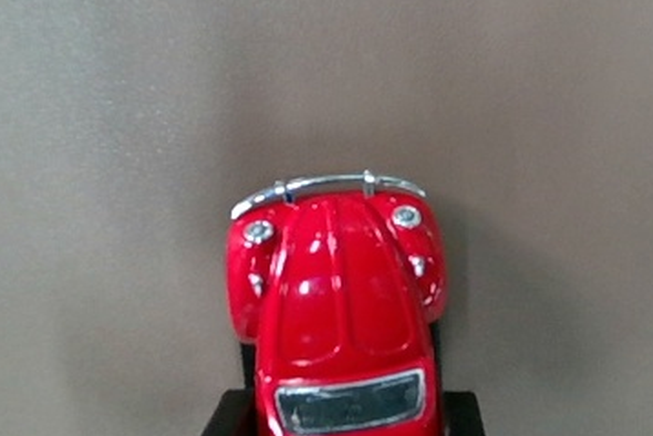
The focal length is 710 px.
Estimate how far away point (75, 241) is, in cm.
15.3
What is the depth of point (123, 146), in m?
0.152
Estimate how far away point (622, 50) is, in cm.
16.5
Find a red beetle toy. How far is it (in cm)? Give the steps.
Pixel: (336, 254)
Edge pixels: (255, 386), (437, 379)
Apparent size = sqrt((437 - 255)^2 + (386 - 379)^2) = 182 px
Real size ≈ 3.4 cm
Distance from the camera = focal length * real size / apparent size = 710 * 3.4 / 182 = 13.3 cm
